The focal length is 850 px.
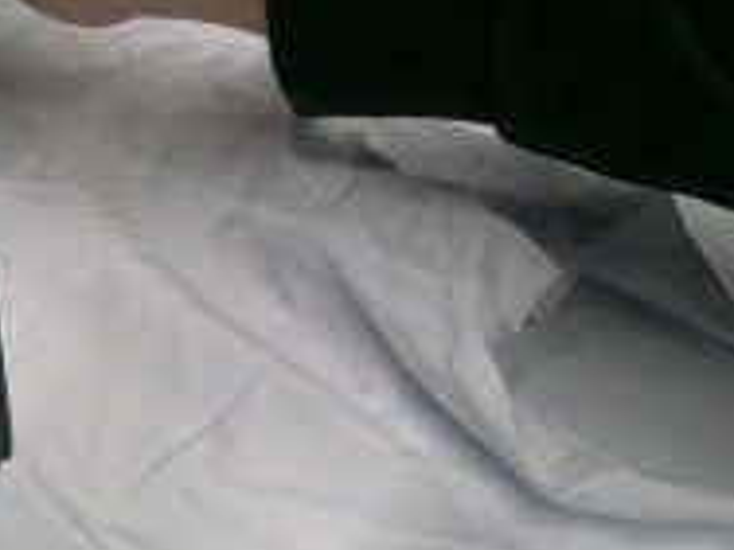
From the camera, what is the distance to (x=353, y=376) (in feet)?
0.685

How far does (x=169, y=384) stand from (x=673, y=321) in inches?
5.97

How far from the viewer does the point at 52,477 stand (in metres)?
0.172

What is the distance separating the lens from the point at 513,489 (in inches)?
7.71

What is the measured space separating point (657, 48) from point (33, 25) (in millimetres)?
214

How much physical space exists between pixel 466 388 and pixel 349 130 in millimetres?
123

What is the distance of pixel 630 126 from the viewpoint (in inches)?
8.03

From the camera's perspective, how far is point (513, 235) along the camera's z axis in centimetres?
21.6

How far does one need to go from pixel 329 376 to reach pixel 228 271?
0.139ft

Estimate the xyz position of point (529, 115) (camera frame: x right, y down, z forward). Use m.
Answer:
(0.041, -0.040, 0.213)

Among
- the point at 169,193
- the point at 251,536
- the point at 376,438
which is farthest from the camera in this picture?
the point at 169,193

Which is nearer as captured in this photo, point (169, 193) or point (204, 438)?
point (204, 438)

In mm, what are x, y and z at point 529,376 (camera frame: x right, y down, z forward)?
(43, 27, 228)

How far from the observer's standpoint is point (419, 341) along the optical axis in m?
0.201

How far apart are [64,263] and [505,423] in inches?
4.58

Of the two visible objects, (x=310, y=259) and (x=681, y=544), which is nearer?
(x=681, y=544)

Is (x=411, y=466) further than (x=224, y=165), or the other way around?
(x=224, y=165)

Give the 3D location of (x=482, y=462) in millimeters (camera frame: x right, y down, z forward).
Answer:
(26, 43, 199)

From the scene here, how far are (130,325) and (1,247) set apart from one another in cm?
4.2

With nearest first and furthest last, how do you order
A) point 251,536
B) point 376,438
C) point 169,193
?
point 251,536, point 376,438, point 169,193

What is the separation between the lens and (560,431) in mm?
211

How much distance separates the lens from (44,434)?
17.9cm

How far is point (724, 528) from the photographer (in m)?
0.193
